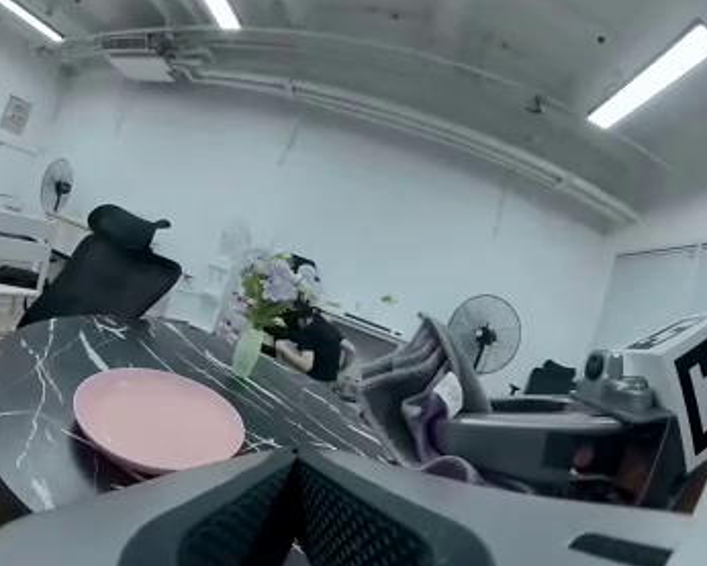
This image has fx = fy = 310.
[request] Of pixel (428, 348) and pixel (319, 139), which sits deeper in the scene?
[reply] Pixel (319, 139)
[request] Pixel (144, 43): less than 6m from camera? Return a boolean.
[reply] True
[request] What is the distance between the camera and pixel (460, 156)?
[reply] 3.35m
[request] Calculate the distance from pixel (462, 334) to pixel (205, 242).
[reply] 2.92m
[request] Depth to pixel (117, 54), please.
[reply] 2.70m
